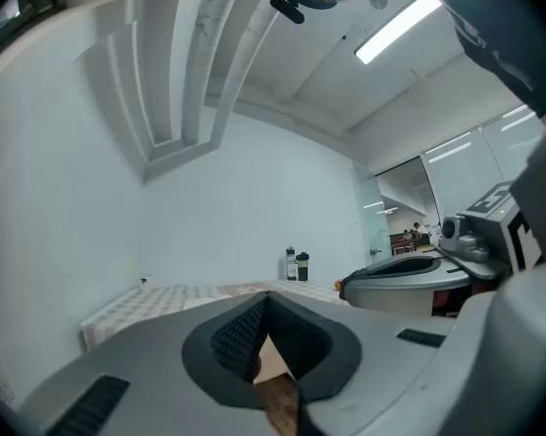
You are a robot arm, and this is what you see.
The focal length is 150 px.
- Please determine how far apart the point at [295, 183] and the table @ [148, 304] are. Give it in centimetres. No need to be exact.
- 149 centimetres
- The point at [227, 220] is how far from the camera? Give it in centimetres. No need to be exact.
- 109 centimetres
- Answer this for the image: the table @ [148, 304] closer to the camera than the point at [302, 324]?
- no
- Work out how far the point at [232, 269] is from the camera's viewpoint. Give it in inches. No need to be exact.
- 40 inches
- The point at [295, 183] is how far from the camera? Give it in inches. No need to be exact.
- 60 inches
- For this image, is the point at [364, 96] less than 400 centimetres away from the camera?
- yes
